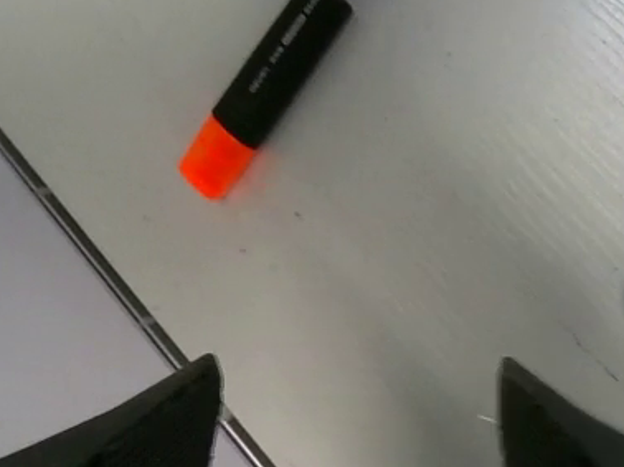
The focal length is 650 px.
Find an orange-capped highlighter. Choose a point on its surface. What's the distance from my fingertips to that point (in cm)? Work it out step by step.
Where the fingertips would meet: at (357, 370), depth ≈ 14.9 cm
Orange-capped highlighter: at (316, 15), depth ≈ 26.1 cm
Forward = object depth − fingertip depth = 26.1 − 14.9 = 11.2 cm
Right of the fingertips ≈ -2.2 cm
Down from the fingertips ≈ -13.1 cm
Straight-line distance = √(forward² + right² + down²) = √(11.2² + (-2.2)² + (-13.1)²) = 17.4 cm
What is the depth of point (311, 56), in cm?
26.8
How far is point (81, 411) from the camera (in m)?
0.370
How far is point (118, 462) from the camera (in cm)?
9.1
